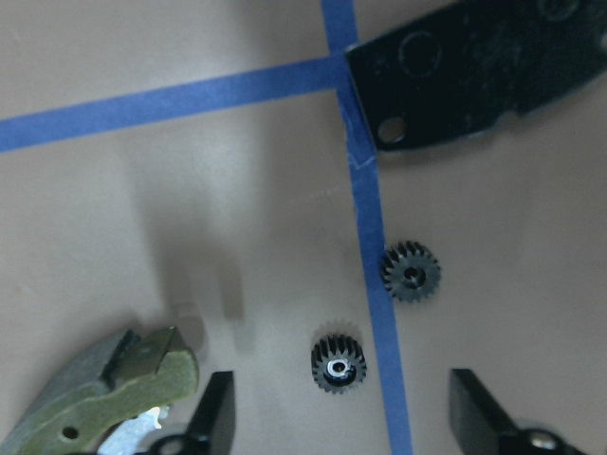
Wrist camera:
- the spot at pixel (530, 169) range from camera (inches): 6.4
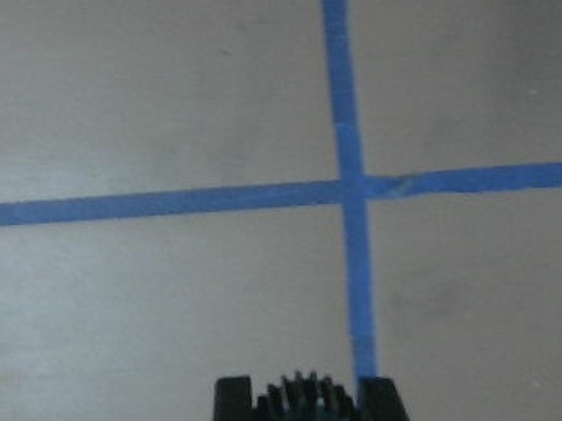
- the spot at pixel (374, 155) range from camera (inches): 11.9
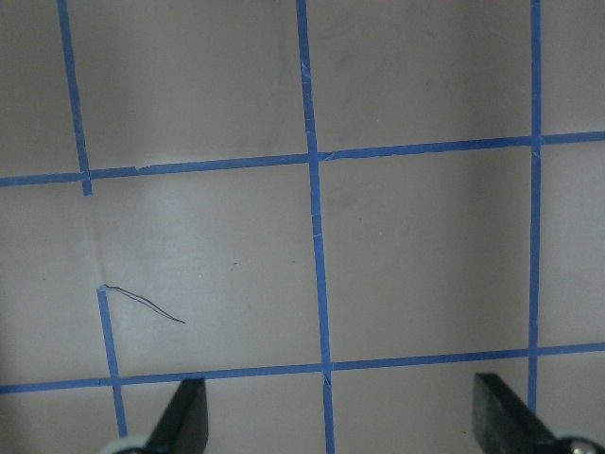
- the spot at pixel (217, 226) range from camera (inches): 19.0
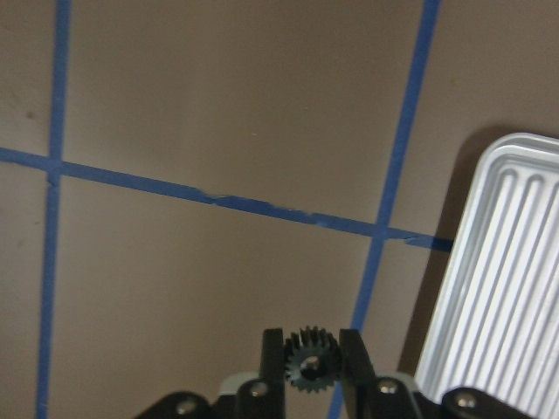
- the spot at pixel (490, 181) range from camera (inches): 11.7
